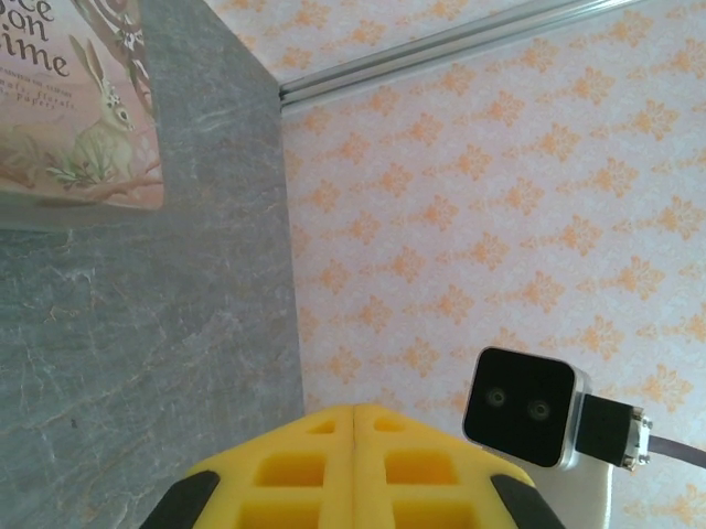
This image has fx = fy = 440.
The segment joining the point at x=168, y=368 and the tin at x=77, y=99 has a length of 0.233 m.
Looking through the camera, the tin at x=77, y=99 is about 0.234 m away.
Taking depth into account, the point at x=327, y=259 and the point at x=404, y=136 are 0.240 m apart.
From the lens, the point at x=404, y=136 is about 0.714 m away.
